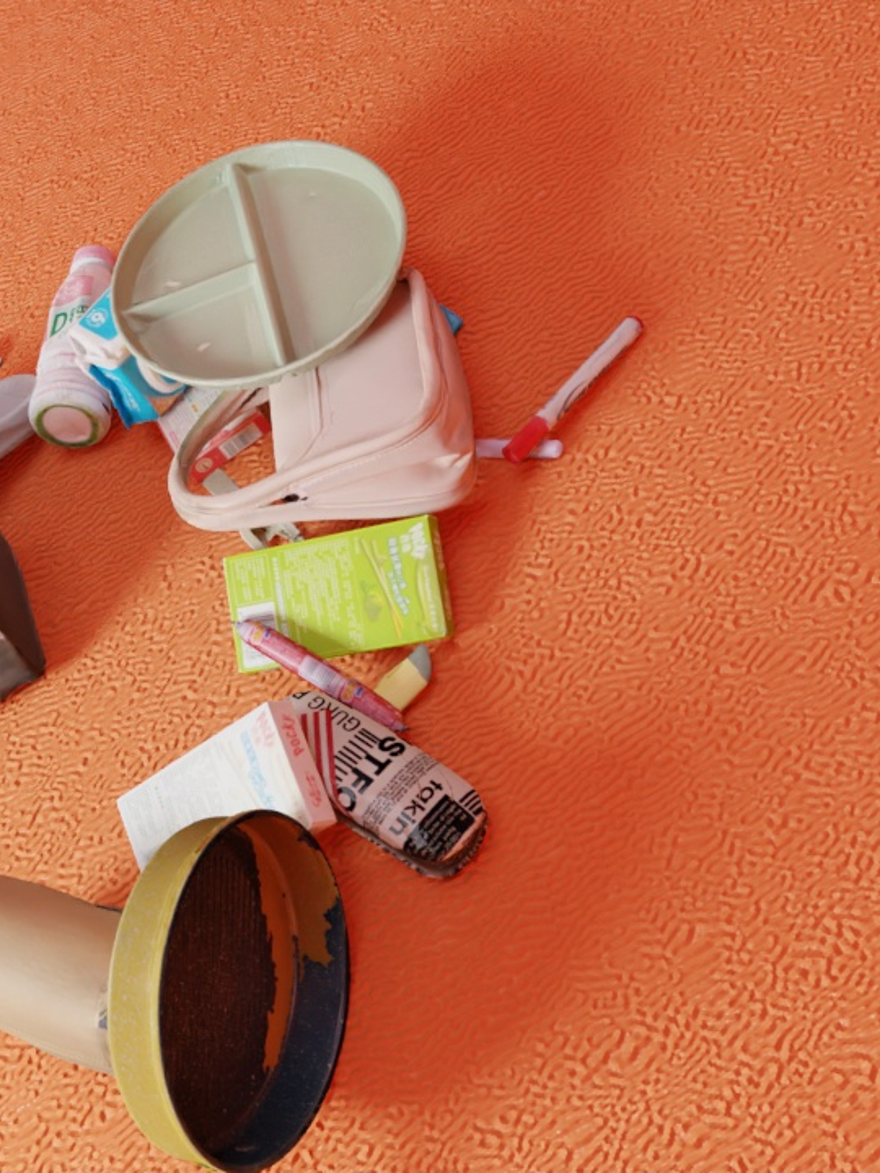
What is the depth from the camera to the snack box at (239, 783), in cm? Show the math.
Opposite edges: (126, 832), (313, 758)
True size across the view ≈ 12.9 cm
Apparent size = √((313 − 126)² + (832 − 758)²) = 201 px
Focal length ≈ 1500 px
Depth = focal length × true size / apparent size = 1500 × 12.9 / 201 = 96.3 cm
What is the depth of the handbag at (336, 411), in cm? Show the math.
Opposite edges: (181, 518), (455, 337)
True size across the view ≈ 23.7 cm
Apparent size = √((455 − 181)² + (518 − 337)²) = 328 px
Depth = focal length × true size / apparent size = 1500 × 23.7 / 328 = 108.4 cm
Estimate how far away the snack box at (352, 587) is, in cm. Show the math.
Opposite edges: (230, 613), (445, 574)
True size across the view ≈ 15.2 cm
Apparent size = √((445 − 230)² + (613 − 574)²) = 219 px
Depth = focal length × true size / apparent size = 1500 × 15.2 / 219 = 104.1 cm
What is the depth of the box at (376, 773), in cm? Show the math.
Opposite edges: (289, 702), (485, 833)
True size across the view ≈ 15.2 cm
Apparent size = √((485 − 289)² + (833 − 702)²) = 236 px
Depth = focal length × true size / apparent size = 1500 × 15.2 / 236 = 96.6 cm
